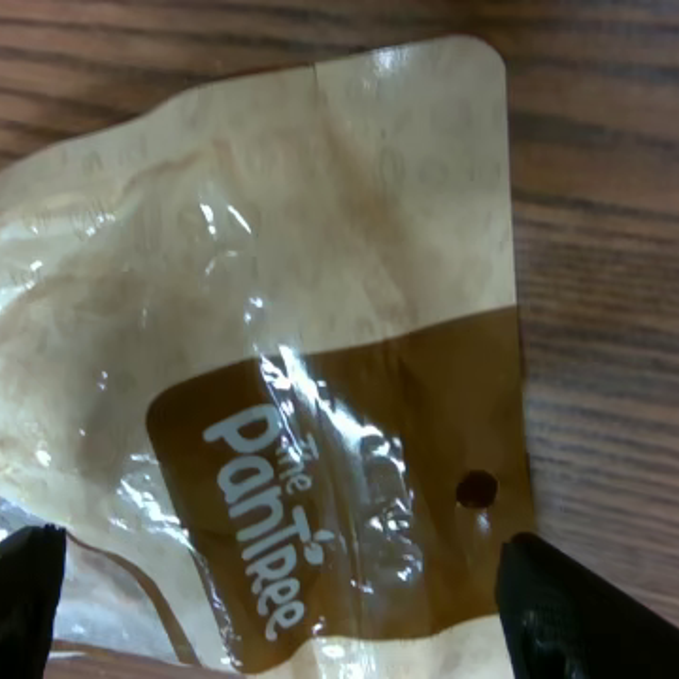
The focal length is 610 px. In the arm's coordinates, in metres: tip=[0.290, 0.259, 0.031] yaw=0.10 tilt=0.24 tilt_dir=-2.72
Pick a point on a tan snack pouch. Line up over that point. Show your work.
Tan snack pouch: at (198, 312)
Where the gripper would land: (310, 469)
Error right in the image ≈ -0.021 m
Error up in the image ≈ 0.027 m
Image right, in the arm's axes = (cos(yaw), sin(yaw)) = (cos(0.10), sin(0.10)) = (0.995, 0.100)
Image up, in the arm's axes = (-sin(yaw), cos(yaw)) = (-0.100, 0.995)
Move = error right · image right + error up · image up = -0.021 · (0.995, 0.100) + 0.027 · (-0.100, 0.995) = (-0.024, 0.025) m
New position = tip + move = (0.290, 0.259) + (-0.024, 0.025) = (0.266, 0.284) m
Length of the move = √((-0.024)² + 0.025²) = 0.035 m
Lined up before moving (within 0.02 m)? 0.035 ≥ 0.02, so no
